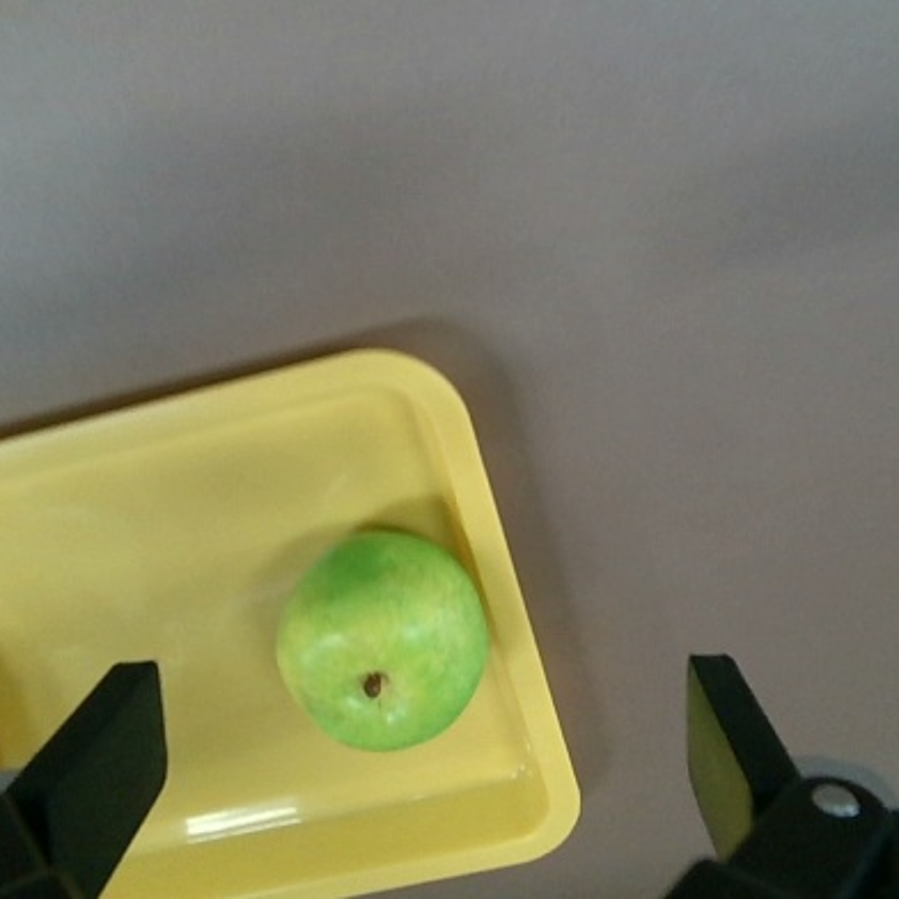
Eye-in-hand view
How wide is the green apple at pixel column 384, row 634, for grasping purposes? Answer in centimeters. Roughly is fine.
My estimate is 8 centimeters.

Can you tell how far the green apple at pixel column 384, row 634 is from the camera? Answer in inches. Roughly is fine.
13 inches or so.

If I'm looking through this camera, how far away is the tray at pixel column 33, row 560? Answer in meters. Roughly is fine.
0.39 meters.

